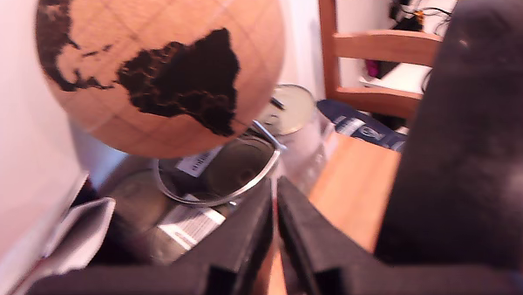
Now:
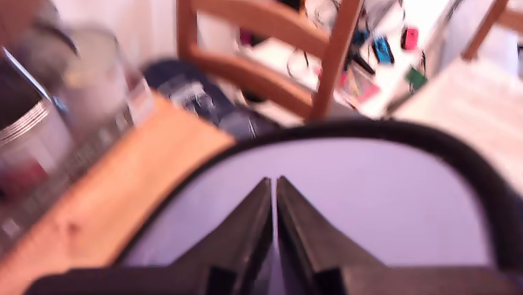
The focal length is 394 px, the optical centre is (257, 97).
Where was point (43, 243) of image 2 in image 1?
hidden
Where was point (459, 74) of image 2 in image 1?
out of view
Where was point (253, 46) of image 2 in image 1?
[383, 77]
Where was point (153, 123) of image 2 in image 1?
[343, 157]
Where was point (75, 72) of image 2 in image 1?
[286, 123]
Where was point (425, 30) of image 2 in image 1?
out of view
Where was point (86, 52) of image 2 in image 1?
[288, 106]
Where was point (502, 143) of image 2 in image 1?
out of view
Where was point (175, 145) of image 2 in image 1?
[369, 173]
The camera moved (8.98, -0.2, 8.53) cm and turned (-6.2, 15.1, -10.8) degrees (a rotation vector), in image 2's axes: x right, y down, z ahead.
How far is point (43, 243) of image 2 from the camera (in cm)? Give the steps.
In image 1: hidden, so can't triangulate
Estimated depth ≈ 38.8 cm
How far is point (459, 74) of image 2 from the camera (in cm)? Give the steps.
In image 1: out of view, so can't triangulate
Estimated depth ≈ 95.2 cm
